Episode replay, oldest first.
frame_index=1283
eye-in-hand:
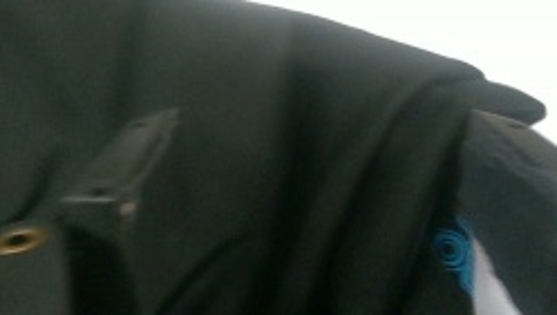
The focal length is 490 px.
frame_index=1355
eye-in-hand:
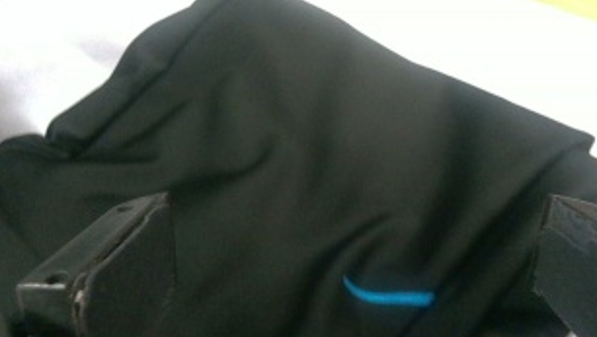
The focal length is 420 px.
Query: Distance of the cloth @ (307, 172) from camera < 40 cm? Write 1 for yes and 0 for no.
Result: 1
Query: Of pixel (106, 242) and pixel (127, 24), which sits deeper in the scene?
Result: Pixel (127, 24) is further away.
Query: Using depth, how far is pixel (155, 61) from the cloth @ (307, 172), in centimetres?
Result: I get 9.8 cm.
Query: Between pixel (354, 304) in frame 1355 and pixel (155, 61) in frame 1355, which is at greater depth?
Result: Pixel (155, 61) in frame 1355 is the farther one.
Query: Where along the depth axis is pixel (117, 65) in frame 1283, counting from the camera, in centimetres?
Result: It's roughly 15.2 cm from the lens.
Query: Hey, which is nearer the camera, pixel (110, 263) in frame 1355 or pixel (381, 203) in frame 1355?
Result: Pixel (110, 263) in frame 1355 is closest.
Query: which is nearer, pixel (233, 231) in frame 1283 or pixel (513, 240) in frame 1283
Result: Pretty sure it's pixel (513, 240) in frame 1283.
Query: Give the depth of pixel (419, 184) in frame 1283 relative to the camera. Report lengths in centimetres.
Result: The camera is 10.1 cm from pixel (419, 184) in frame 1283.
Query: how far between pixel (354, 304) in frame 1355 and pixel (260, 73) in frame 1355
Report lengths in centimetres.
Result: Estimated: 12.0 cm.
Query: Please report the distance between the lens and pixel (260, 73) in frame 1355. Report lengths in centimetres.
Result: It's roughly 20.8 cm from the lens.
